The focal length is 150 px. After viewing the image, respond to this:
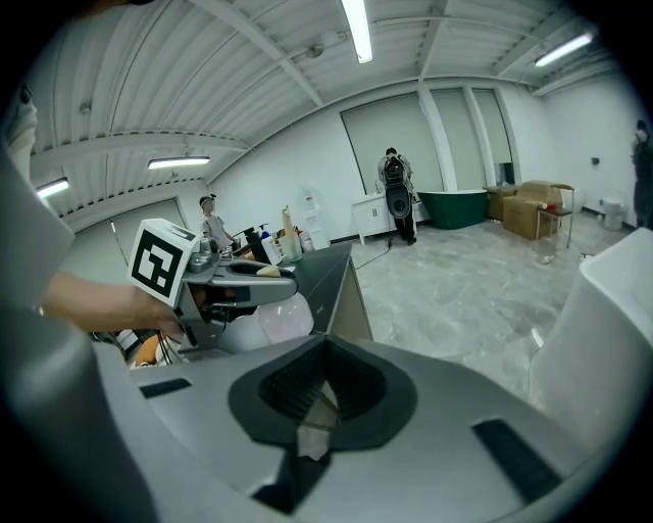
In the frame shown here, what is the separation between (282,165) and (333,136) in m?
1.18

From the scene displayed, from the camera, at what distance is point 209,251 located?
16.4 centimetres

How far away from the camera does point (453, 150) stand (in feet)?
6.45

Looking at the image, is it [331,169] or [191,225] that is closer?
[331,169]

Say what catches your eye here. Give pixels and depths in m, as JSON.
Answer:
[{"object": "bottle", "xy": [288, 316], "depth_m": 0.191}]

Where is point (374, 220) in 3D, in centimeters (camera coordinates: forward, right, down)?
(242.5, 77.7, -64.3)

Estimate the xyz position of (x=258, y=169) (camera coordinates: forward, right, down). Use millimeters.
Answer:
(2984, -1539, -2015)

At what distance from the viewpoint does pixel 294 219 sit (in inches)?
129.22

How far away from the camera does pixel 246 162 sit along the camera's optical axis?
2984 mm

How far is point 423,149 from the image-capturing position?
2.17 m

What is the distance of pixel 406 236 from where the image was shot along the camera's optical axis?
6.919ft

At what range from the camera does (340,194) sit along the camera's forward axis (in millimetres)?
2846

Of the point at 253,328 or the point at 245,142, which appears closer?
the point at 253,328

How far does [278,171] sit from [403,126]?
2.60m

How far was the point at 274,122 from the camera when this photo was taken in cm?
231.8

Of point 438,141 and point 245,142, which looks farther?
point 245,142

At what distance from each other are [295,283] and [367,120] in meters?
3.36

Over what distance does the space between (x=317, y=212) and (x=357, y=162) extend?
1226mm
